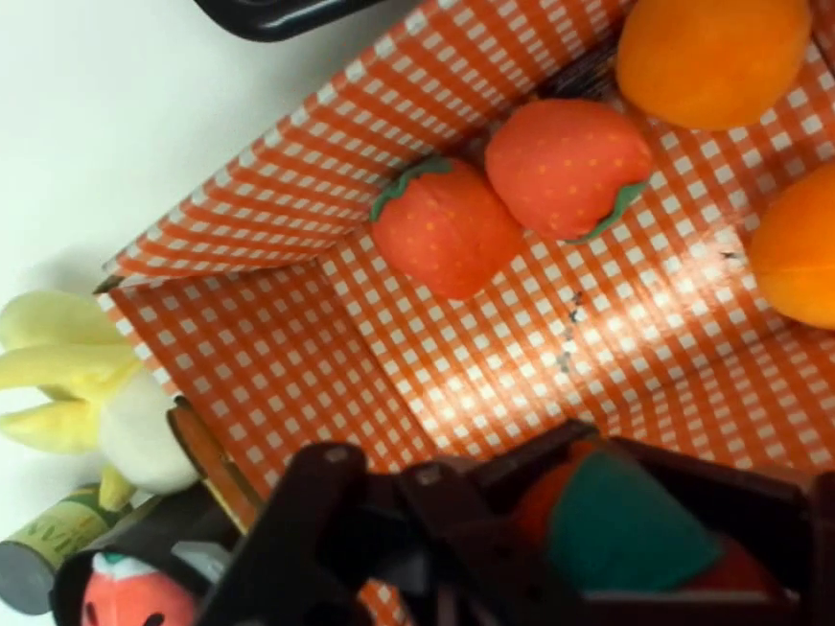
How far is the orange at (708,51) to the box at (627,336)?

12.0 cm.

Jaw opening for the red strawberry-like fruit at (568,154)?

5.0 cm.

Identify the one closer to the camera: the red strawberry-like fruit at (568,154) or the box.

The red strawberry-like fruit.

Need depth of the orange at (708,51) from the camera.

20.7 cm.

